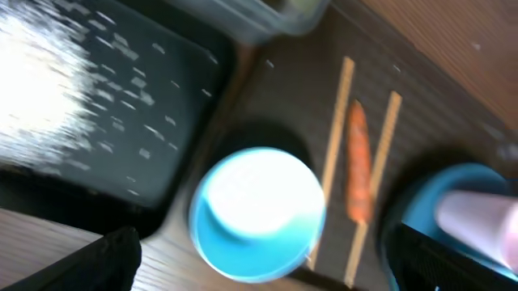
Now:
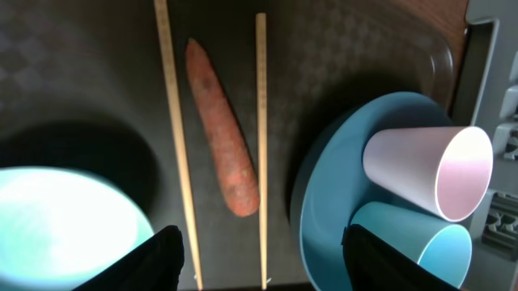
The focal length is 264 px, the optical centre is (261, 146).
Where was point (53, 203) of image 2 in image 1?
[261, 177]
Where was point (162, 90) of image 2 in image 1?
[331, 126]
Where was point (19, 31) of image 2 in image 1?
[278, 77]
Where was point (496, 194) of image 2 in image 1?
out of view
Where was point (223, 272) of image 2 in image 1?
[326, 261]
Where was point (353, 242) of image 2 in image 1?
on the gripper
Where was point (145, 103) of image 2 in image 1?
[320, 131]
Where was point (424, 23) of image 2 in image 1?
[500, 122]
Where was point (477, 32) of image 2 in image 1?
out of view
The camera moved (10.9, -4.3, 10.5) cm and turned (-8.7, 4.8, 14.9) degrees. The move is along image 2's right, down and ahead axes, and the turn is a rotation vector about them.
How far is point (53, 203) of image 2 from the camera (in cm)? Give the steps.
Same point in image 1: (261, 177)
Lens distortion: small
With the camera's turn undone = (261, 177) rotated by (8.7, -4.8, -14.9) degrees = (242, 139)
Shift in x = 242 − 53 = 189 px
Pixels from centre = 242 − 261 = -19 px
Depth = (focal length × move right − pixels from centre × move ahead) ÷ shift = (264 × 10.9 − (-19) × 10.5) ÷ 189 = (2877.6 − (-199.5)) ÷ 189 = 3077.1 ÷ 189 = 16.3 cm
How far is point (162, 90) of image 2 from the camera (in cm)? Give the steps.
Same point in image 1: (331, 126)
Lens distortion: small
With the camera's turn undone = (331, 126) rotated by (8.7, -4.8, -14.9) degrees = (297, 71)
Shift in x = 297 − 162 = 135 px
Pixels from centre = 297 − 261 = 36 px
Depth = (focal length × move right − pixels from centre × move ahead) ÷ shift = (264 × 10.9 − 36 × 10.5) ÷ 135 = (2877.6 − 378) ÷ 135 = 2499.6 ÷ 135 = 18.5 cm
